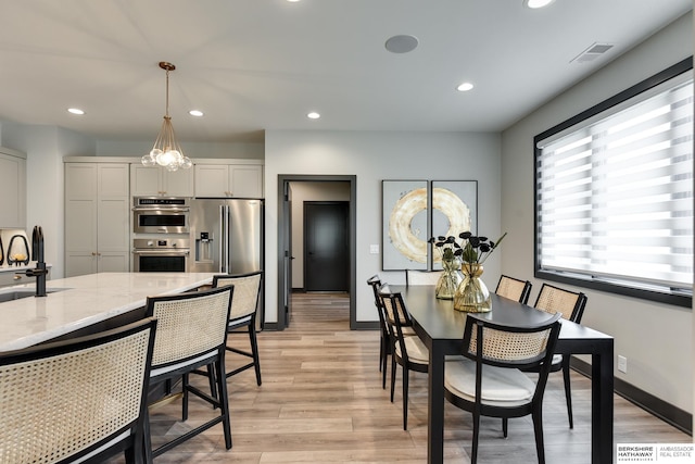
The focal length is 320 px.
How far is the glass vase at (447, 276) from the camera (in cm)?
256.4
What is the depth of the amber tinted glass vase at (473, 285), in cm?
210.0
